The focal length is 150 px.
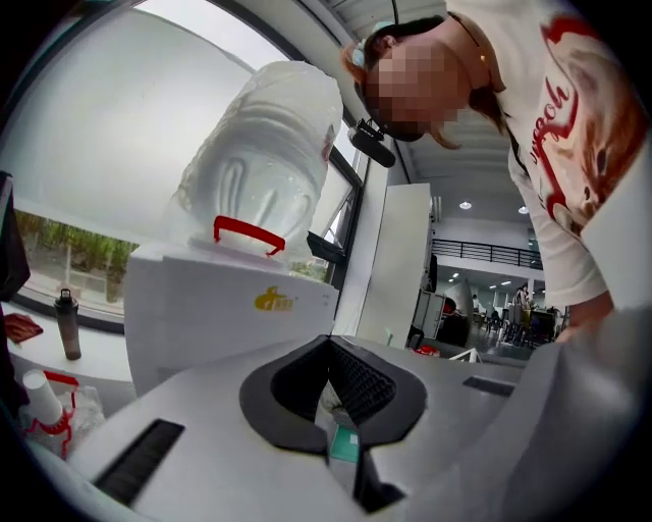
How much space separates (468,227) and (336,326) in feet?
29.233

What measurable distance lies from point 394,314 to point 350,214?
102.1 centimetres

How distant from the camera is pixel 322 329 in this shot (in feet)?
0.855

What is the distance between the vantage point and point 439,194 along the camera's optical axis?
2.137m

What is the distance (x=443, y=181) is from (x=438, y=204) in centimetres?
518.0

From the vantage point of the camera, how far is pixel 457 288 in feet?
7.287

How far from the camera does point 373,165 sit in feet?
5.090

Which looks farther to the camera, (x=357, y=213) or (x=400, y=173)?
(x=400, y=173)

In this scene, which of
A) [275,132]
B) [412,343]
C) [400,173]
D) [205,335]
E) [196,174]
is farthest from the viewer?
[400,173]

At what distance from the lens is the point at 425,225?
1.095 meters

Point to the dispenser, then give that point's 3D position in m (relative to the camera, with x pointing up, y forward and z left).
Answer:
[230,306], at (-0.045, 0.131, 0.093)

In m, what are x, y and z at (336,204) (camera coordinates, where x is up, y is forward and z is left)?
(0.550, 1.471, -0.094)

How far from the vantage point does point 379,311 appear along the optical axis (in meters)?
1.176

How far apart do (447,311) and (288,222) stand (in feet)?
9.616

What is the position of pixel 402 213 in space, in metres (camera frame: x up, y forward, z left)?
(0.404, 1.234, -0.663)

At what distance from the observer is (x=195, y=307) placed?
104 mm

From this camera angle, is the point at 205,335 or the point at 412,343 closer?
the point at 205,335

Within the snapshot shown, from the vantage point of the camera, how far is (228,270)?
0.127m
